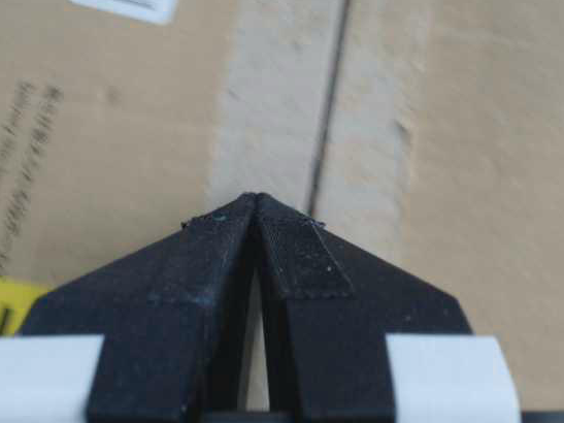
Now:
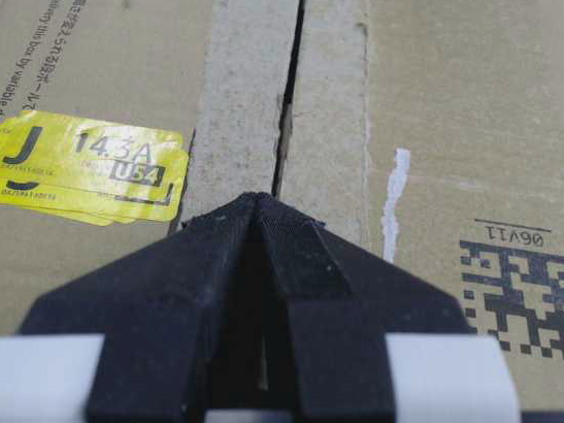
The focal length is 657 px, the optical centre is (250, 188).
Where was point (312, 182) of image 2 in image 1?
hidden
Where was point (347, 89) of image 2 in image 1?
hidden
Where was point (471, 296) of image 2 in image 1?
out of view
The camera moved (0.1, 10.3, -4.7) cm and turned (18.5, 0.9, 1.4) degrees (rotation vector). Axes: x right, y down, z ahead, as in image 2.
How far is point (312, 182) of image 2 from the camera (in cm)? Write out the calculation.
Same point in image 1: hidden, so can't triangulate
Depth ≈ 18.6 cm
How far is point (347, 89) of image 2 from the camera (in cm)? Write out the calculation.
Same point in image 1: hidden, so can't triangulate
Depth ≈ 20.0 cm
